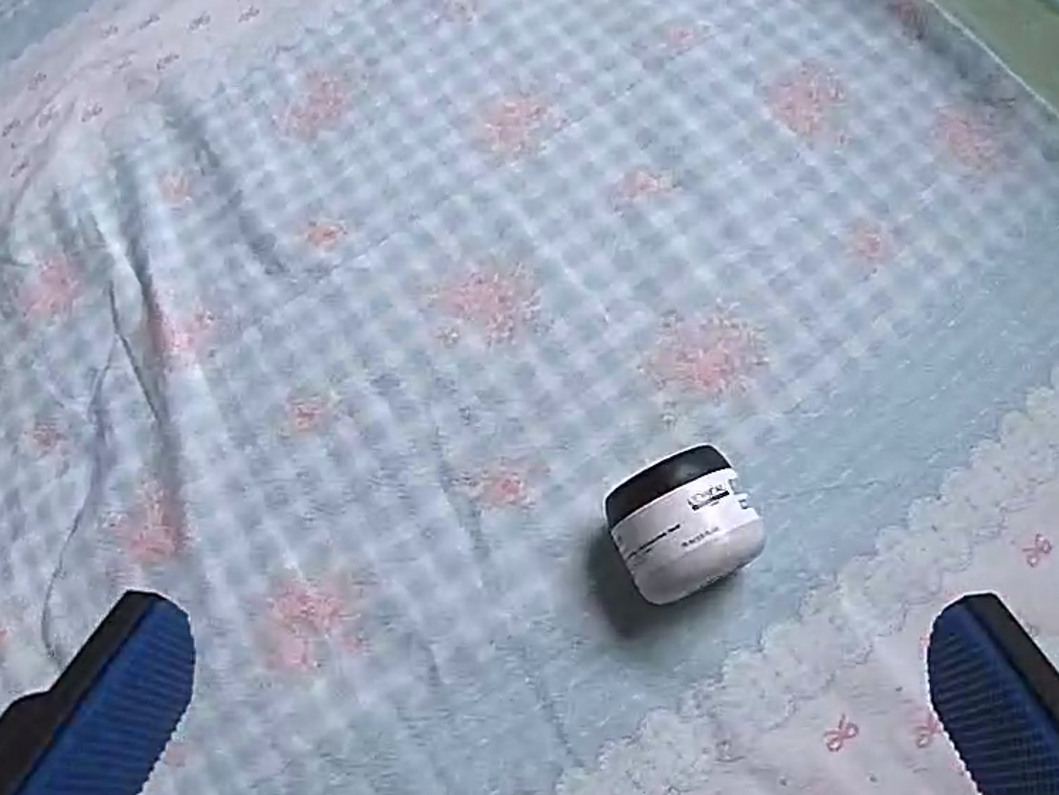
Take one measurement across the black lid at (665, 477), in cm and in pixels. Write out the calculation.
Real size ≈ 4.8 cm
Edges: (605, 509), (719, 451)
Apparent size = √((719 − 605)² + (509 − 451)²) = 128 px
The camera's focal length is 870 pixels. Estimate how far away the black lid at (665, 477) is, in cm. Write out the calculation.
Distance from the camera = focal length × real size / apparent size = 870 × 4.8 / 128 = 32.6 cm
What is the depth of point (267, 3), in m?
0.497
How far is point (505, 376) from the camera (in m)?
0.387
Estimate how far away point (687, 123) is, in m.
0.431
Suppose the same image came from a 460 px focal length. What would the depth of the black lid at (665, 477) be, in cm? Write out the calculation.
Distance from the camera = focal length × real size / apparent size = 460 × 4.8 / 128 = 17.2 cm
